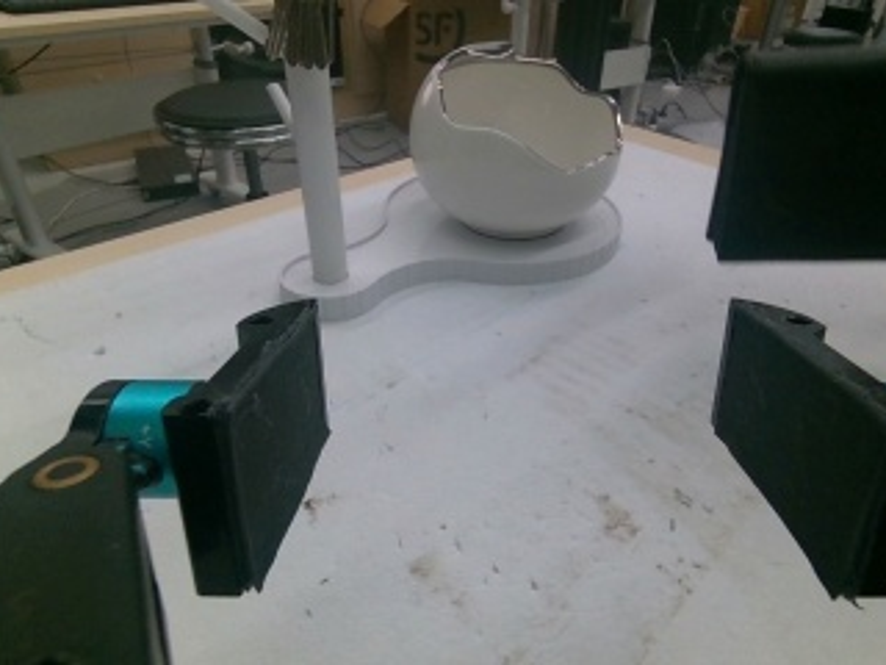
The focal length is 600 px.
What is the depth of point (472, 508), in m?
0.23
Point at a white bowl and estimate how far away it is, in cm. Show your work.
Position in the image: (494, 173)
Endpoints: (416, 97), (602, 190)
Span in pixels = √((602 − 416)² + (190 − 97)²) = 208 px
True span ≈ 12.3 cm
Distance = focal length × true span ÷ span in pixels = 600 × 12.3 ÷ 208 = 35.5 cm
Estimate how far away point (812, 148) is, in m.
0.25
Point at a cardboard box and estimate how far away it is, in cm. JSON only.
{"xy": [416, 29], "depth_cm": 241.8}
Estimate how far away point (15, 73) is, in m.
1.62
